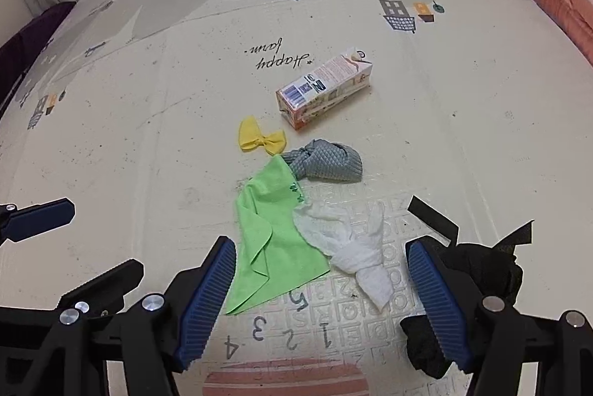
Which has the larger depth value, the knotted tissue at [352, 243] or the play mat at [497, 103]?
The more distant is the play mat.

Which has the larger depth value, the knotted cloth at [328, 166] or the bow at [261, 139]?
The more distant is the bow.

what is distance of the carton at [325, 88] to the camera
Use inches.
Roughly 13.4 inches from the viewpoint.

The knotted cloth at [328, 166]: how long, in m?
close to 0.088 meters

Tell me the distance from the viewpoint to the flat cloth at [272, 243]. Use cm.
Maybe 30.3 centimeters.

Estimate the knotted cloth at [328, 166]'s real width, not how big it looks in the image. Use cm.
About 4.4 centimeters across.

